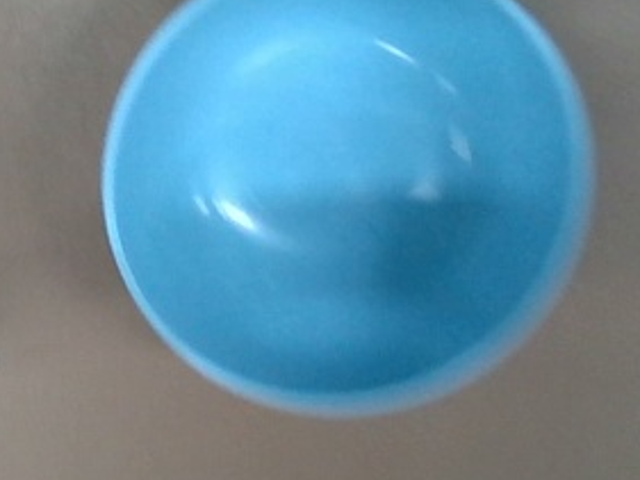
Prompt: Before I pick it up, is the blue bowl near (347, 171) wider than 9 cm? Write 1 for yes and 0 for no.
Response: 1

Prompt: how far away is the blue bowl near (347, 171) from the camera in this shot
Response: Maybe 28.1 cm.

